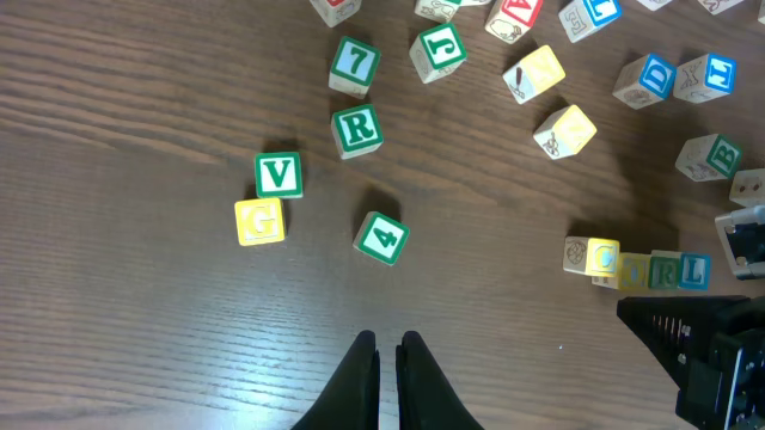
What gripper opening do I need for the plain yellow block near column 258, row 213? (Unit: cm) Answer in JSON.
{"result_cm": 3.1}
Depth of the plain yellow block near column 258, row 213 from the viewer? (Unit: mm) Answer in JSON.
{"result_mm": 264}
